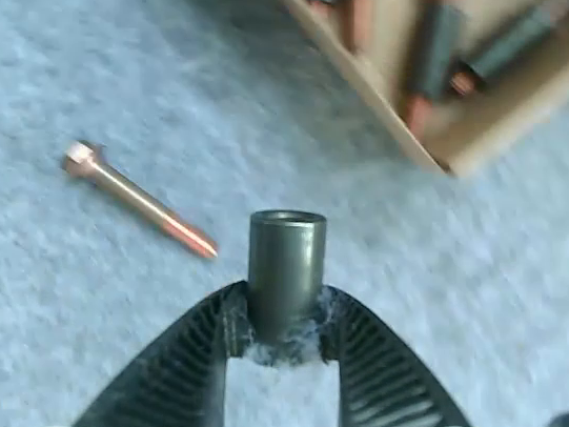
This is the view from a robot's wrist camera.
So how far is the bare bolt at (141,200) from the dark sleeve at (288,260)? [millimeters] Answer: 128 mm.
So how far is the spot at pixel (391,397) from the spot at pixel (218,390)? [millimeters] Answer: 33 mm.
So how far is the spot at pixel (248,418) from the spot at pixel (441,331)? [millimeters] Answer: 103 mm.
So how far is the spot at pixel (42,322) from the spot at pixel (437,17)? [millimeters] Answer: 218 mm.
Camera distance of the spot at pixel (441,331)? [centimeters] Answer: 22 cm.
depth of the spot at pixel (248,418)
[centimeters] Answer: 24 cm.
